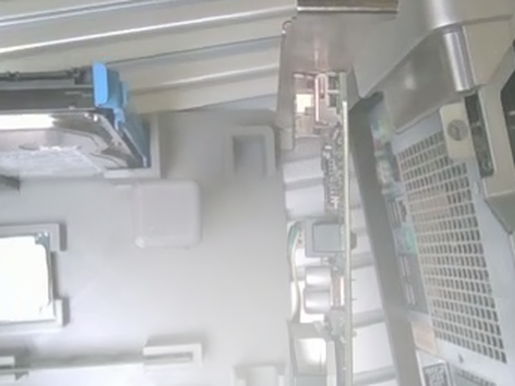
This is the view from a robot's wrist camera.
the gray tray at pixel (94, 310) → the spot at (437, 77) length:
25.2 centimeters.
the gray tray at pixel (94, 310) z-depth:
37.9 centimeters.
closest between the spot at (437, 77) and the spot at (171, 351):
The spot at (437, 77).
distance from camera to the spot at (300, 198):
40.5 centimeters.
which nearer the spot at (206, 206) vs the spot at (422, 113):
The spot at (422, 113).
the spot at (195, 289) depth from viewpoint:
38.6 centimeters.
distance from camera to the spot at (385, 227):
38.5 centimeters.
